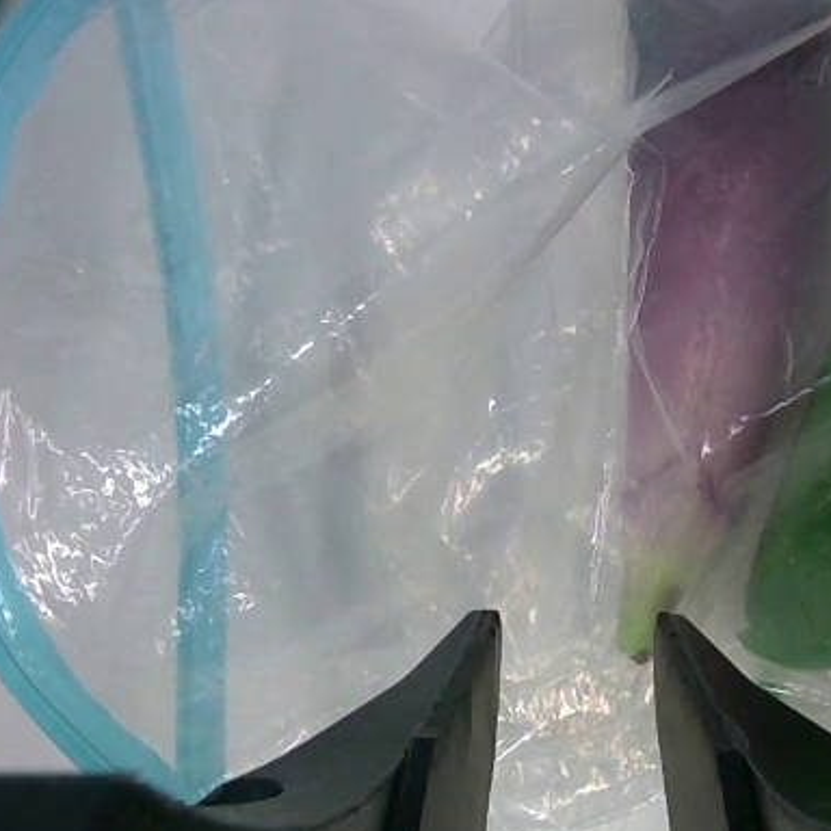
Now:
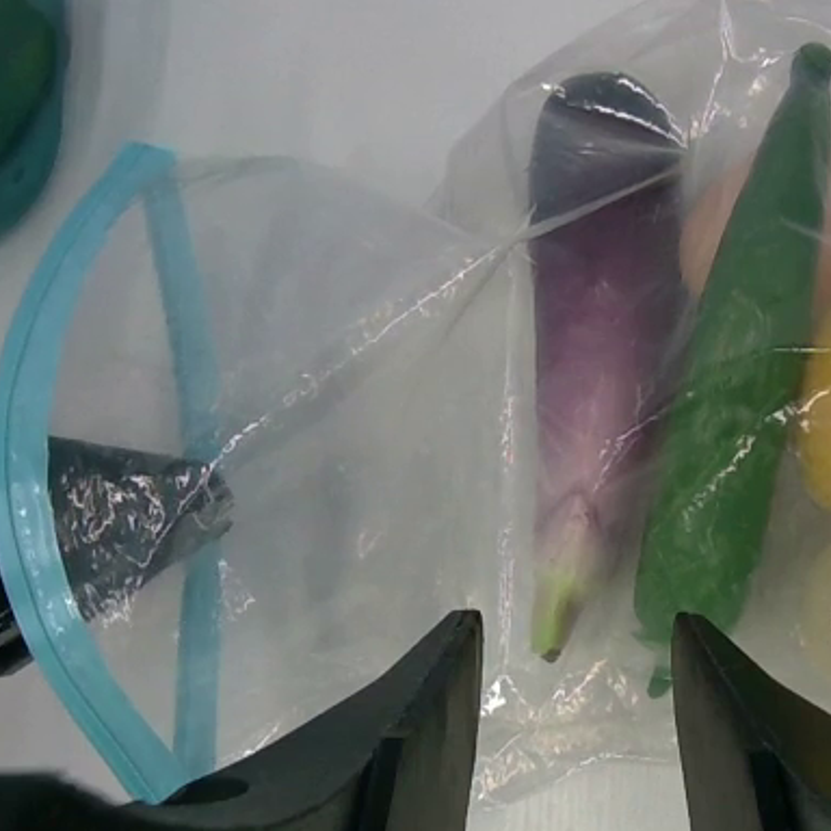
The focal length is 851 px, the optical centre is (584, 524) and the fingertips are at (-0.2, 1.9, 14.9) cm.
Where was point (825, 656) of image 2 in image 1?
out of view
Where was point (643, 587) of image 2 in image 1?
[760, 584]
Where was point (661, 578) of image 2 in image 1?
[784, 578]
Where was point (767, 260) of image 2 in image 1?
out of view
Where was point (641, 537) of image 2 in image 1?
[765, 521]
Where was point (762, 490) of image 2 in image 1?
out of view
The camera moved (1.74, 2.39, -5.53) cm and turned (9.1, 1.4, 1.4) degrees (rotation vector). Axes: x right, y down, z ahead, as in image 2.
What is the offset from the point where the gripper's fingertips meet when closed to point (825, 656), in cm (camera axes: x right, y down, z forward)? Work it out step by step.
Match in image 1: out of view, so can't triangulate
Estimated depth ≈ 21.0 cm
Right of the camera = (x - centre x) × depth / focal length = (825 - 584) × 21.0 / 851 = 5.9 cm
Down from the camera = (y - centre y) × depth / focal length = (656 - 524) × 21.0 / 851 = 3.3 cm
Offset = (right, down, depth) - fingertips = (5.9, 3.3, 21.0) - (-0.2, 1.9, 14.9) = (6.1, 1.4, 6.1) cm
Between the fingers? no
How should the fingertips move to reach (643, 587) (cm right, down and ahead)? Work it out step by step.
Match in image 1: (760, 584)
Lens distortion: small
With the camera's turn undone = (760, 584) rotated by (-9.1, -1.4, -1.4) degrees = (745, 718)
Parallax in y = 718 - 587 = 131 px
Pixels from centre = 718 - 524 = 194 px
Depth = (focal length × move down - pixels from centre × move ahead) / parallax = (851 × 2.39 - 194 × (-5.53)) / 131 = (2033.89 - (-1072.82)) / 131 = 3106.71 / 131 = 23.7 cm
Right of the camera = (x - centre x) × depth / focal length = (643 - 584) × 23.7 / 851 = 1.6 cm
Down from the camera = (y - centre y) × depth / focal length = (587 - 524) × 23.7 / 851 = 1.8 cm
Offset = (right, down, depth) - fingertips = (1.6, 1.8, 23.7) - (-0.2, 1.9, 14.9) = (1.8, -0.1, 8.8) cm
Between the fingers? no
